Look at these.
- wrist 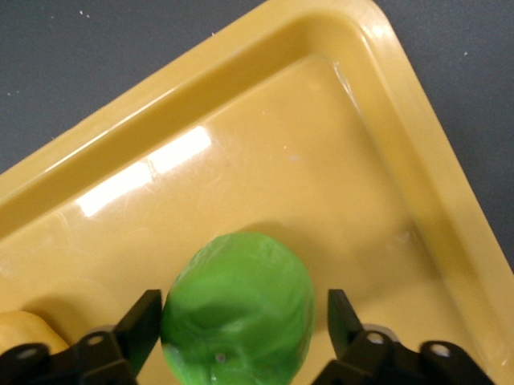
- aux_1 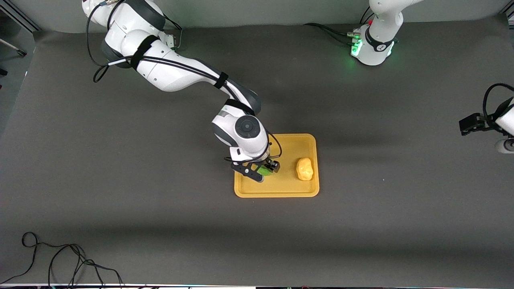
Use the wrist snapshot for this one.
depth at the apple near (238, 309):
123 mm
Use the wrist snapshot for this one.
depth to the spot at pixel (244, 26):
152 mm
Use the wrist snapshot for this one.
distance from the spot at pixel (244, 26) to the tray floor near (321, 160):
81 mm
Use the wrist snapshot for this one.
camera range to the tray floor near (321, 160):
178 mm
